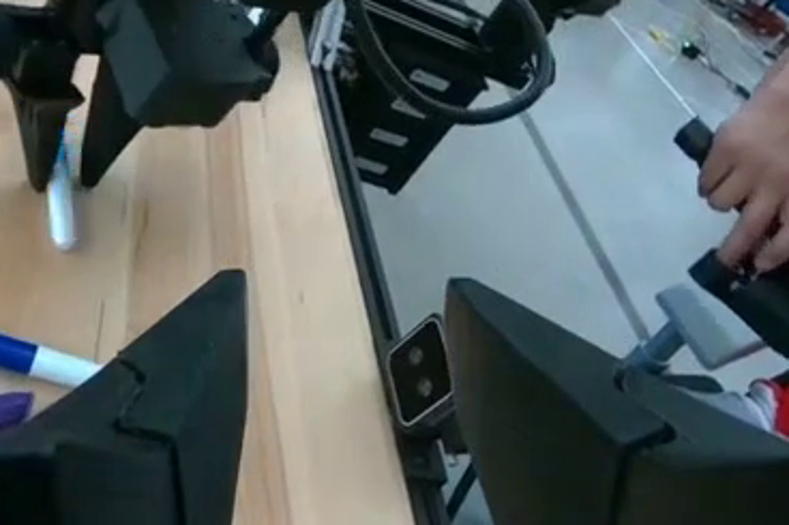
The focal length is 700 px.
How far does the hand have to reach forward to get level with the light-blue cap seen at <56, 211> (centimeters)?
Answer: 21.9 centimeters
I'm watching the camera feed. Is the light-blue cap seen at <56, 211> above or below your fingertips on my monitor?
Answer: above
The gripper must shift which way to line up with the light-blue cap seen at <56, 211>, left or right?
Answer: left
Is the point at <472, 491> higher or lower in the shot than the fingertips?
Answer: lower
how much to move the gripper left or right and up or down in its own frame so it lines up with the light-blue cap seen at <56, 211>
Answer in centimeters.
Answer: left 12.7 centimeters, down 7.4 centimeters
